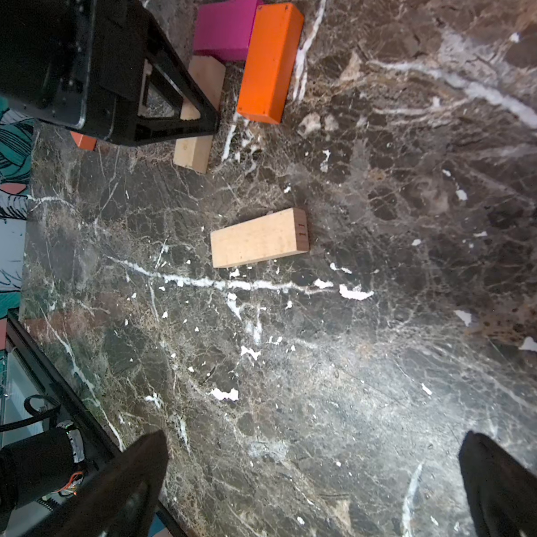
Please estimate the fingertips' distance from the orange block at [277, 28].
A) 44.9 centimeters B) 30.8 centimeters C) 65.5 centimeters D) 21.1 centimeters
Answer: D) 21.1 centimeters
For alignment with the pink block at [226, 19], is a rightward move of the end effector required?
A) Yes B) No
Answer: B) No
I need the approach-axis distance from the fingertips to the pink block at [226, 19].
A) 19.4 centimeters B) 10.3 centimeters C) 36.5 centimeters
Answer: A) 19.4 centimeters
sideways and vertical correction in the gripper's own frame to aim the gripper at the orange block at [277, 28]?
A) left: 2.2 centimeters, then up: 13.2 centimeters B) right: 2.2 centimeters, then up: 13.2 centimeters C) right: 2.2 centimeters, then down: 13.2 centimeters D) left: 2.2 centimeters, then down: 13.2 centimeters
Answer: A) left: 2.2 centimeters, then up: 13.2 centimeters
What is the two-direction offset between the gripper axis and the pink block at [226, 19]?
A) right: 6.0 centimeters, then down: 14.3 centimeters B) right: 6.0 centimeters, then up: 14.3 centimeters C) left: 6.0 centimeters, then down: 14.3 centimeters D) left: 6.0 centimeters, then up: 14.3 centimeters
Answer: D) left: 6.0 centimeters, then up: 14.3 centimeters
